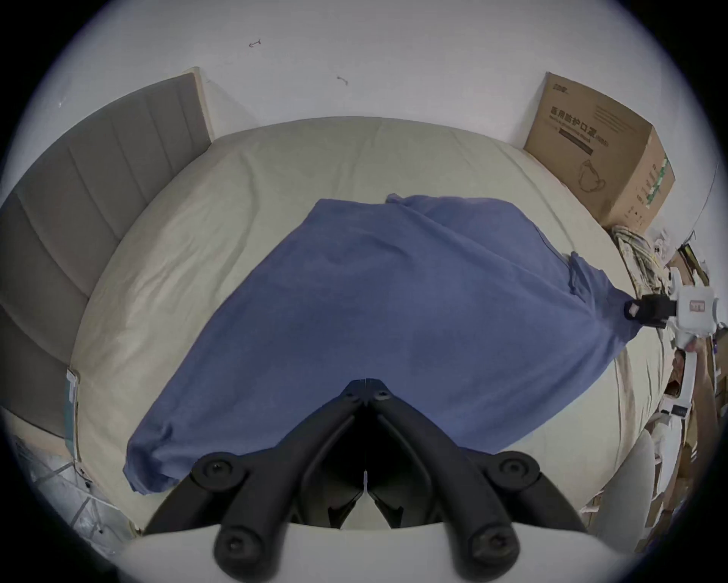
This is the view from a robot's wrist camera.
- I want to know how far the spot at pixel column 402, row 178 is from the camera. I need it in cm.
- Roughly 36.4 centimetres.
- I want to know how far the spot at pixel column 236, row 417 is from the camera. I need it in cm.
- Roughly 14.6 centimetres.
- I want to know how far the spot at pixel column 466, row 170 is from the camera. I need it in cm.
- Roughly 42.4 centimetres.
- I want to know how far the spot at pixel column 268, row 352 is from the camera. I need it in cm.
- Roughly 18.2 centimetres.
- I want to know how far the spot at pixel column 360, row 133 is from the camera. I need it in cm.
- Roughly 52.7 centimetres.
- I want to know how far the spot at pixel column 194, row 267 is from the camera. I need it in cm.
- Roughly 23.4 centimetres.
